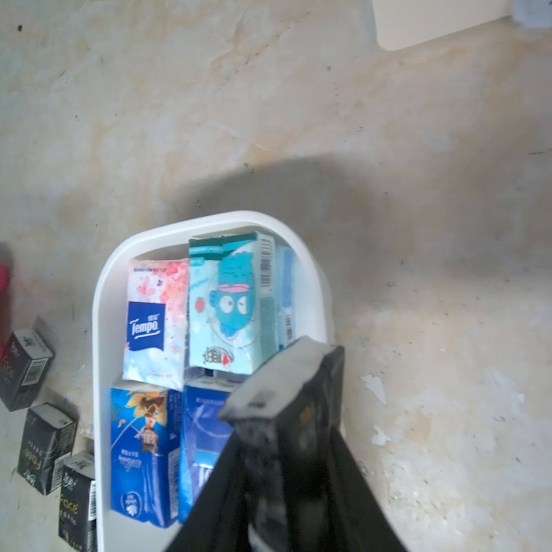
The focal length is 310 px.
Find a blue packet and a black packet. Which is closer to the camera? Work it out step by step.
Blue packet: at (147, 407), depth ≈ 18.9 cm
Black packet: at (49, 428), depth ≈ 28.6 cm
Compare the depths: 18.9 < 28.6
Closer to the camera: blue packet
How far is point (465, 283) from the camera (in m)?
0.183
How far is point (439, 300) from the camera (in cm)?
18.8
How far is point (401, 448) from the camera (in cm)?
19.1
